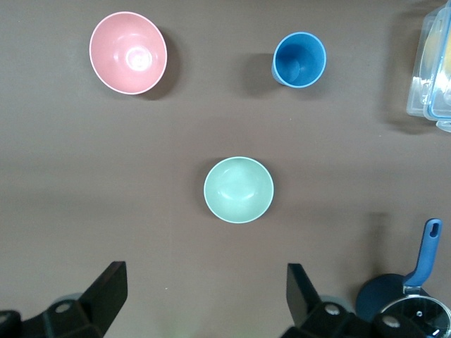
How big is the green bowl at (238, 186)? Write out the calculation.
True span ≈ 13.7 cm
Opposite edges: (204, 189), (273, 189)
Span in the image = 273 - 204 = 69 px
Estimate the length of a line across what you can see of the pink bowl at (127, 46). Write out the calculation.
True span ≈ 13.1 cm
Opposite edges: (89, 53), (166, 53)
Span in the image = 166 - 89 = 77 px
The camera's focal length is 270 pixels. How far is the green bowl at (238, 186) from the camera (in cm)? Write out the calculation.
Depth = focal length · true span / span in the image = 270 · 13.7 / 69 = 53.6 cm
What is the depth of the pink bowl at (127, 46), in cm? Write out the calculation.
Depth = focal length · true span / span in the image = 270 · 13.1 / 77 = 45.9 cm
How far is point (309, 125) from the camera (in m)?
0.553
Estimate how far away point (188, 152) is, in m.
0.566
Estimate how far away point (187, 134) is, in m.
0.558
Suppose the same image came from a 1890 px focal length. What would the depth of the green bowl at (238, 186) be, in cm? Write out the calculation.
Depth = focal length · true span / span in the image = 1890 · 13.7 / 69 = 375.3 cm
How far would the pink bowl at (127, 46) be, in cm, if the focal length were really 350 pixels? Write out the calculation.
Depth = focal length · true span / span in the image = 350 · 13.1 / 77 = 59.5 cm
